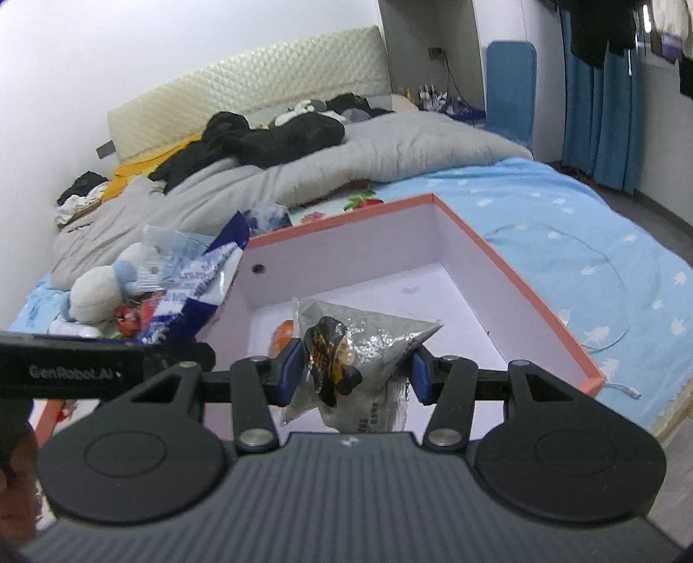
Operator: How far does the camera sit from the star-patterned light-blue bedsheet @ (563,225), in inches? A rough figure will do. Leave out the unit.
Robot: 20
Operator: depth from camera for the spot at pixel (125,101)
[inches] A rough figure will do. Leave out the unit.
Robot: 59
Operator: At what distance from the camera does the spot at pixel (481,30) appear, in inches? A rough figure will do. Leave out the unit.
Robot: 51
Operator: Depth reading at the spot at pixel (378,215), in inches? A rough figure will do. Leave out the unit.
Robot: 17
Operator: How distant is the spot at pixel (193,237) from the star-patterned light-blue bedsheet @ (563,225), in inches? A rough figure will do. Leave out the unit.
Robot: 28
